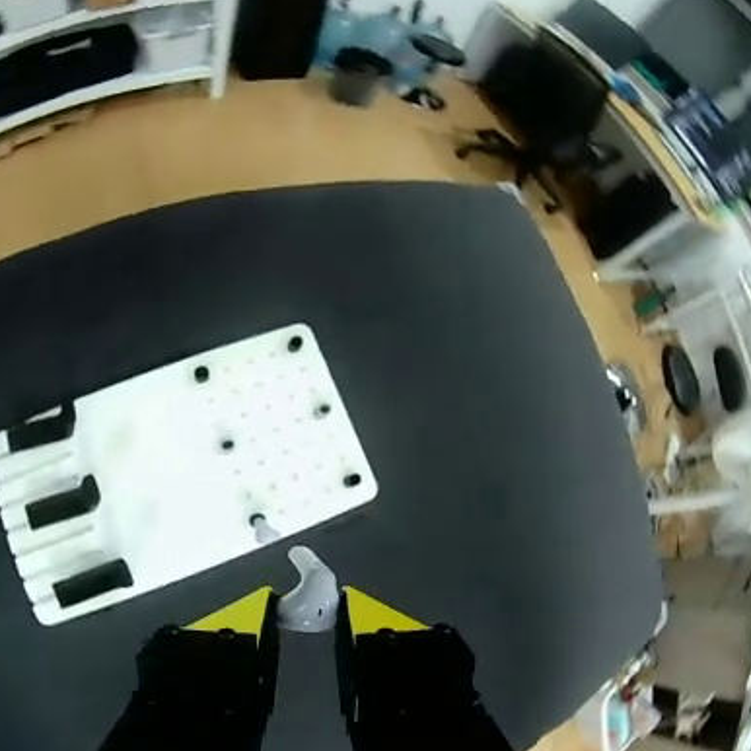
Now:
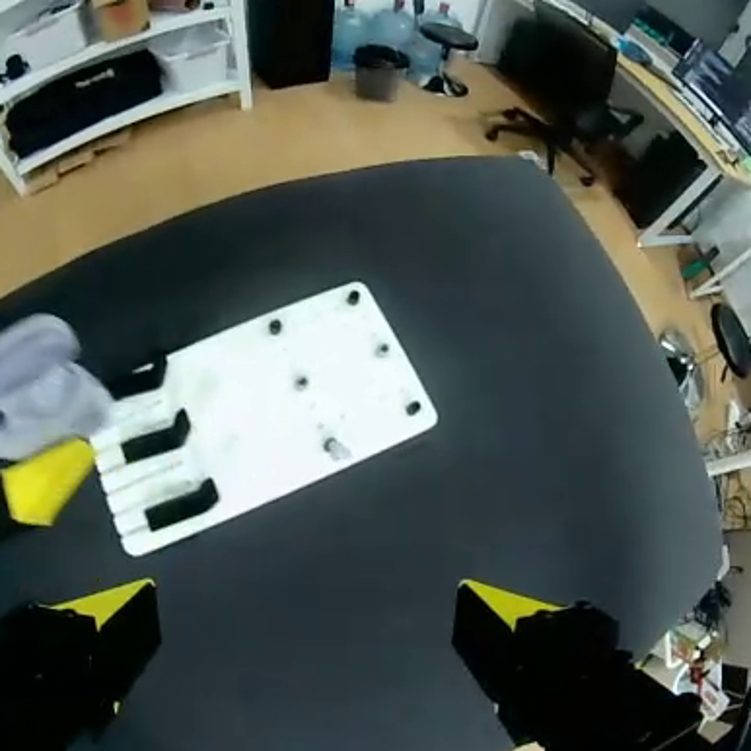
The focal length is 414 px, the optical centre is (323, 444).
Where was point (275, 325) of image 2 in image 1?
[201, 372]
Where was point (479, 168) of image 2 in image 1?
[454, 198]
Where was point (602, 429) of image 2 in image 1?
[551, 501]
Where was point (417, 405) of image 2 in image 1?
[356, 477]
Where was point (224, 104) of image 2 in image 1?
[194, 90]
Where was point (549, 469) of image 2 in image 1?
[492, 546]
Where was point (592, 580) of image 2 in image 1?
[526, 655]
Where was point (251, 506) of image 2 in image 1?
[168, 581]
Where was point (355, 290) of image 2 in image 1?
[297, 335]
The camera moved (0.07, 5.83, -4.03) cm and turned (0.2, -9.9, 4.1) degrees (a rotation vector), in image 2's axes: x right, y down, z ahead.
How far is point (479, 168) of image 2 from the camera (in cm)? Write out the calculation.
Same point in image 1: (454, 198)
Lens distortion: too large to triangulate
Depth by eye ≈ 44.4 cm
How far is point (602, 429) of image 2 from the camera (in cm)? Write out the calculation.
Same point in image 1: (551, 501)
Lens distortion: too large to triangulate
Depth by eye ≈ 37.4 cm
